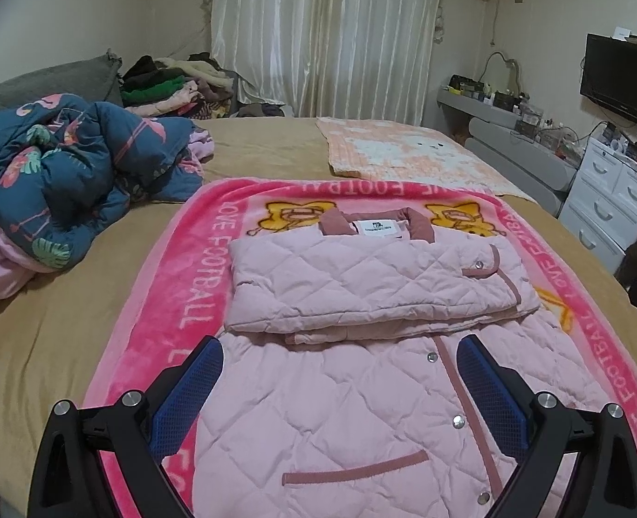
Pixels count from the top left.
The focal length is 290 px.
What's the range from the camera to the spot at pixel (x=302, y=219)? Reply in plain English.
Approximately 63.2 cm.
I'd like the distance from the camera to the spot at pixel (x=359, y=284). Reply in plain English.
The spot at pixel (x=359, y=284) sits about 37.1 cm away.
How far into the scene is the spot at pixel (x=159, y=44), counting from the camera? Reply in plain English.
Looks like 180.7 cm.
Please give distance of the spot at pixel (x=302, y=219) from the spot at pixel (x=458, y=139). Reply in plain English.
That's roughly 249.5 cm.
